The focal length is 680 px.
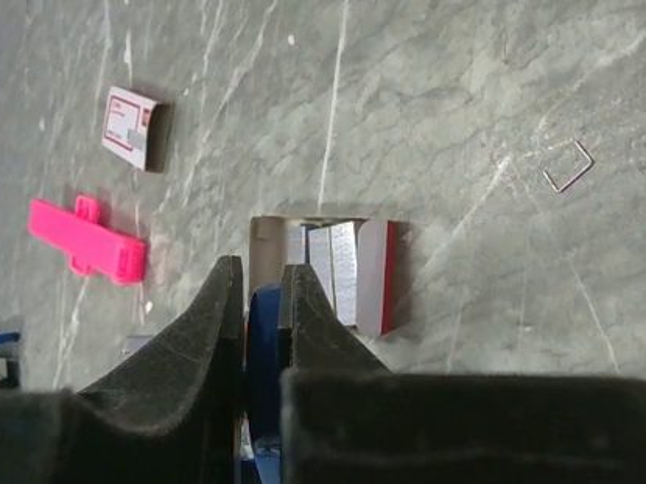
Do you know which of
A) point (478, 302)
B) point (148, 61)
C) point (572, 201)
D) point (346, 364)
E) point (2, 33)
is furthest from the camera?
point (2, 33)

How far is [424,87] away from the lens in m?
0.222

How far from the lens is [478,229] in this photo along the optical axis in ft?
0.672

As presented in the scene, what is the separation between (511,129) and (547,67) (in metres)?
0.020

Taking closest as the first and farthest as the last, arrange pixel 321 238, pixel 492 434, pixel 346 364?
pixel 492 434 → pixel 346 364 → pixel 321 238

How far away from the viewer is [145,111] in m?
0.365

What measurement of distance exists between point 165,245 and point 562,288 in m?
0.237

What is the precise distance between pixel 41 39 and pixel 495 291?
0.512 m

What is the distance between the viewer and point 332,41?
260mm

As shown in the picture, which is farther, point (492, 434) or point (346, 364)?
point (346, 364)

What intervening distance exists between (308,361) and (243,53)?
24.7 centimetres

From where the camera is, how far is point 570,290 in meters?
0.182

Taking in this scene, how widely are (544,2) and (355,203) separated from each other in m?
0.095

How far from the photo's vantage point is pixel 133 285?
1.302ft

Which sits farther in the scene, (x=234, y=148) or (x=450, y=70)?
(x=234, y=148)

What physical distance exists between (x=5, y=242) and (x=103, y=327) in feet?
0.868

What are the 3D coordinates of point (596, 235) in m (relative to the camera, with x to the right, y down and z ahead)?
(0.070, -0.002, 0.176)

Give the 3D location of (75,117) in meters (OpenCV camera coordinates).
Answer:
(-0.183, -0.092, 0.489)

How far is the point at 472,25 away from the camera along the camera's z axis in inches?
8.16

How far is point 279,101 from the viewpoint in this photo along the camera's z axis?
11.30 inches

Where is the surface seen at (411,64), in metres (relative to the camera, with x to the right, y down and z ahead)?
(0.030, -0.061, 0.228)

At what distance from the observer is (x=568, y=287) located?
18.2 cm
